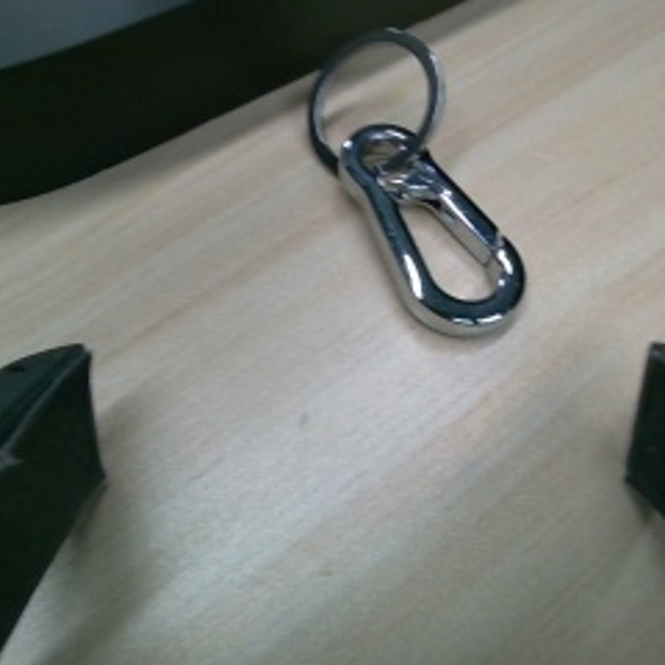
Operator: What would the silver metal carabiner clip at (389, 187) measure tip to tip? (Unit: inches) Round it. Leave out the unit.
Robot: 2
